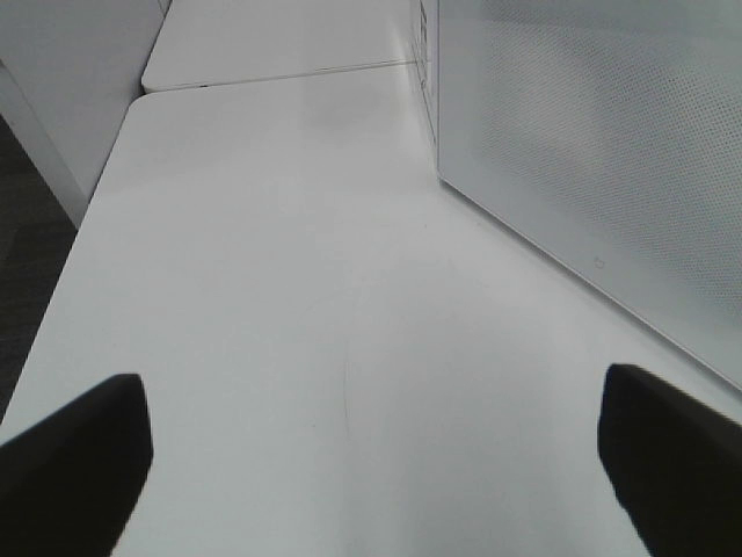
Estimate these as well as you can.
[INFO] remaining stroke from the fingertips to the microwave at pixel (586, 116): 10.6in
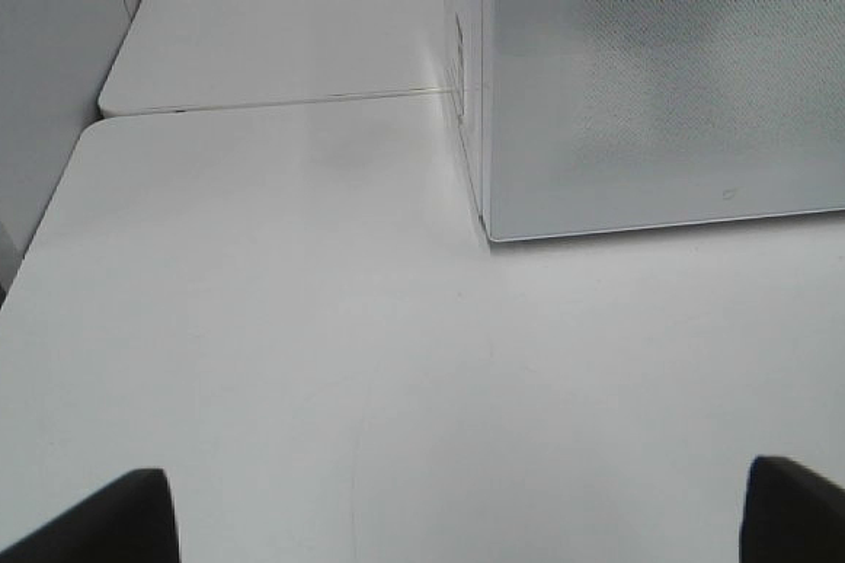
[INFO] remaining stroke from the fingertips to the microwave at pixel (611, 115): 14.7in
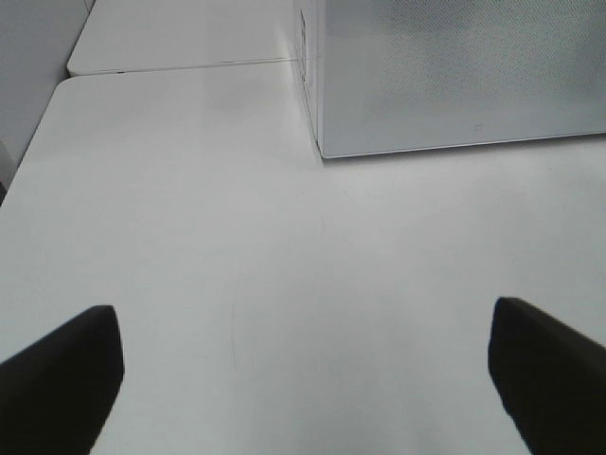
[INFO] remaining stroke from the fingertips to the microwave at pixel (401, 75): 15.1in
